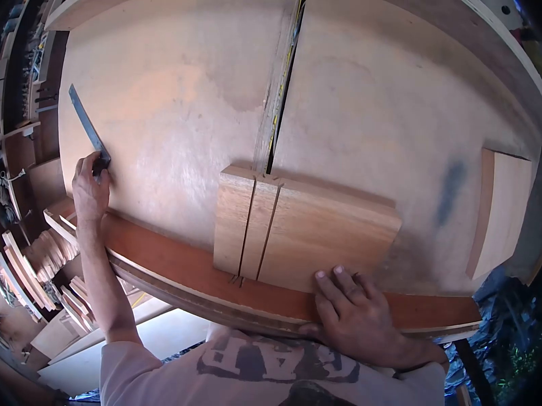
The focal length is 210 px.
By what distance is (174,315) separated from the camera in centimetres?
151.9

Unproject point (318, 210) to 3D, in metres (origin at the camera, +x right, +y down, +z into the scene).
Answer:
(0.059, 0.009, 0.258)

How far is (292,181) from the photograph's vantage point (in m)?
0.280

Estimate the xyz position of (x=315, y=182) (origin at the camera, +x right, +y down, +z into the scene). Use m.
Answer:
(0.060, -0.027, 0.277)

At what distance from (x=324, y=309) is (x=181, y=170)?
0.292 metres

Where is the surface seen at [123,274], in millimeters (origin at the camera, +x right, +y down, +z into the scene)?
(-262, 130, 290)

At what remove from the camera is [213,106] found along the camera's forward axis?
25.6 cm

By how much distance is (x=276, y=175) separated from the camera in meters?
0.279

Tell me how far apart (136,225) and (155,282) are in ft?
0.517

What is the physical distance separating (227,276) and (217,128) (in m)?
0.232

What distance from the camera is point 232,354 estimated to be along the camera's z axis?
0.207 m

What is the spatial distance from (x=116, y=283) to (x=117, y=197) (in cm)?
18.0

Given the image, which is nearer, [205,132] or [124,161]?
[205,132]

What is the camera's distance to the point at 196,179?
30.7 cm

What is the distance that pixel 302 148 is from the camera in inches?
10.33

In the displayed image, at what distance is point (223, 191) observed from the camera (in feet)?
0.874

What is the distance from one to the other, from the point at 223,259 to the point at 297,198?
0.519 ft

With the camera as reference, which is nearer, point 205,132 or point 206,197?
point 205,132

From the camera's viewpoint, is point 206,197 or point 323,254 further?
point 206,197

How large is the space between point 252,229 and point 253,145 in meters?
0.114

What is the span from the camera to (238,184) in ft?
0.850
